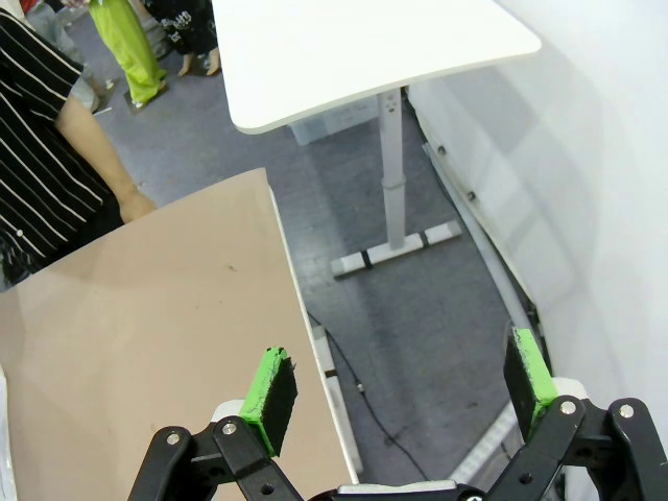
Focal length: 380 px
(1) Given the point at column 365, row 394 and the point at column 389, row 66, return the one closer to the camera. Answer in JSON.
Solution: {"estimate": "point at column 389, row 66"}
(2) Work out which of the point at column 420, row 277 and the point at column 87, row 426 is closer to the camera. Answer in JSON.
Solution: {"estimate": "point at column 87, row 426"}
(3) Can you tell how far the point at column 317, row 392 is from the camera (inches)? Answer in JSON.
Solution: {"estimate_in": 14.8}
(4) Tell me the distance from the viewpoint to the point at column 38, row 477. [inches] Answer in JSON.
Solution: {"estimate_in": 14.4}
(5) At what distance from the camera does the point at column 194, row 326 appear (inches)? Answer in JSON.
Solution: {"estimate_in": 17.3}
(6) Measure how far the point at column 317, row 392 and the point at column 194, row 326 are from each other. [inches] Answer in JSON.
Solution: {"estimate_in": 6.8}
